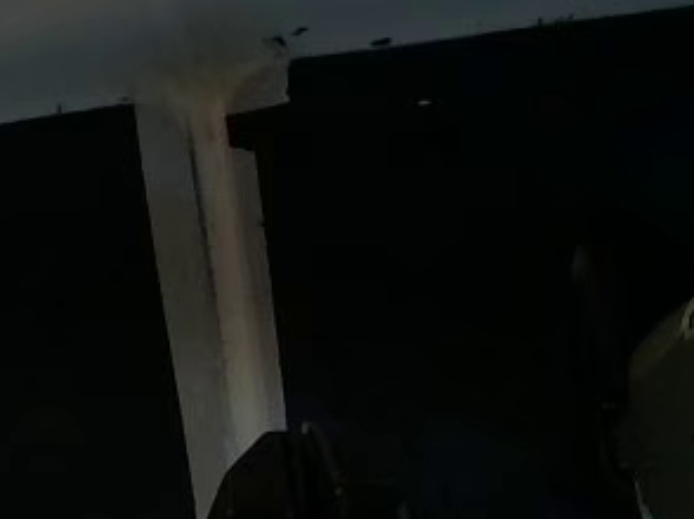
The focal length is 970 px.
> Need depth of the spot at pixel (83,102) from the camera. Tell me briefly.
23.4 inches or so.
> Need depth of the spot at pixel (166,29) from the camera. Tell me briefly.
23.4 inches or so.
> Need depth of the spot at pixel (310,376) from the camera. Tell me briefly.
22.7 inches or so.
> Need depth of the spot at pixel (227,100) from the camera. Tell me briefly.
23.2 inches or so.
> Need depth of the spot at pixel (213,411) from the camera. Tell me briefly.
22.7 inches or so.
